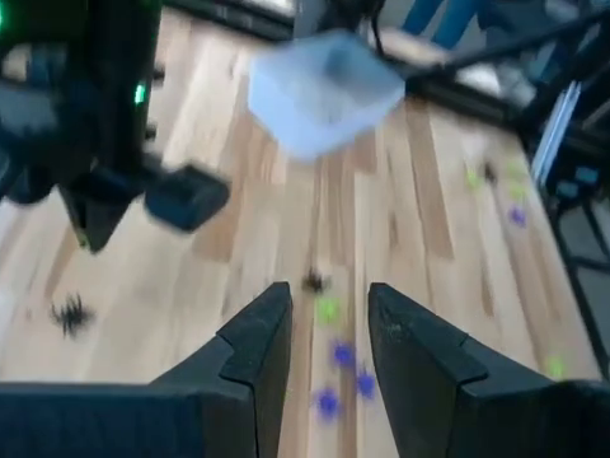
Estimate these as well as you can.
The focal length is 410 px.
How far does the camera sit from the small black spider at 71,317?
=> Looks like 32.5 centimetres.
to reach the small black spider at 71,317 do the jaws go right?
=> No.
To point directly at the small black spider at 71,317, which way does the arm need to shift in the wrist camera view, upward or downward?
=> Down, as the camera sees it.
